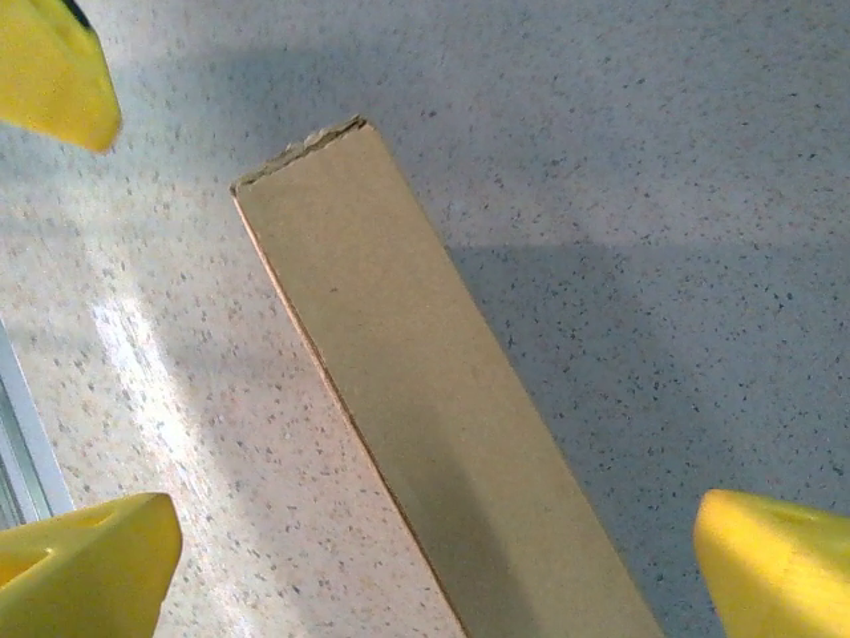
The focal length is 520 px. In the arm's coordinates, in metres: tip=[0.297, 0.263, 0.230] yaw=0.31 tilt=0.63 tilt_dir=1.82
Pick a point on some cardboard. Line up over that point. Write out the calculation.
Cardboard: at (511, 538)
Going straight down, the gripper lands at: (424, 479)
Offset right in the picture ≈ 0.025 m
Offset up in the picture ≈ -0.016 m
Picture right, in the arm's axes = (cos(yaw), sin(yaw)) = (cos(0.31), sin(0.31)) = (0.952, 0.305)
Picture up, in the arm's axes = (-sin(yaw), cos(yaw)) = (-0.305, 0.952)
Move = offset right × picture right + offset up × picture up = 0.025 × (0.952, 0.305) + (-0.016) × (-0.305, 0.952) = (0.029, -0.008) m
New position = tip + move = (0.297, 0.263) + (0.029, -0.008) = (0.326, 0.255) m
Distance to move = √(0.029² + (-0.008)²) = 0.030 m
Lined up before moving (within 0.02 m)? 0.030 ≥ 0.02, so no
